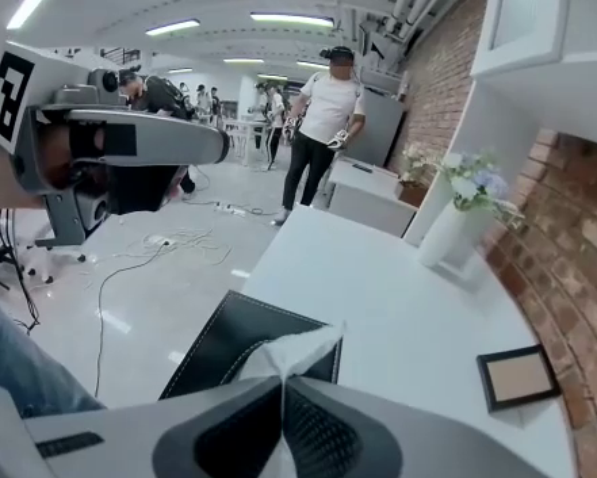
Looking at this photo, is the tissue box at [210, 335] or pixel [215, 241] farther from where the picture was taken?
Pixel [215, 241]
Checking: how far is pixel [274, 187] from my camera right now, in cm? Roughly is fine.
303 cm
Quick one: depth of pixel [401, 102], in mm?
2098 mm
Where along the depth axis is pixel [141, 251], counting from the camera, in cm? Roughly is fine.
141 cm
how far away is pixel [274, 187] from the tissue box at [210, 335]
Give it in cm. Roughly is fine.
302 cm
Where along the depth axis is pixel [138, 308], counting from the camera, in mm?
1011 mm
